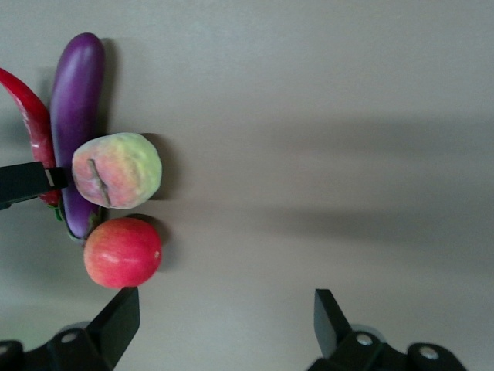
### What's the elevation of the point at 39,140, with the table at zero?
1.1in.

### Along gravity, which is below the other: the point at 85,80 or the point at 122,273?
The point at 85,80.

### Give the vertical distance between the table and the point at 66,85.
1.4in.

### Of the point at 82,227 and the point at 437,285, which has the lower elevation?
The point at 437,285.

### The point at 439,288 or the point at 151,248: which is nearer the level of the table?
The point at 439,288.

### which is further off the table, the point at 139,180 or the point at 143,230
The point at 139,180.

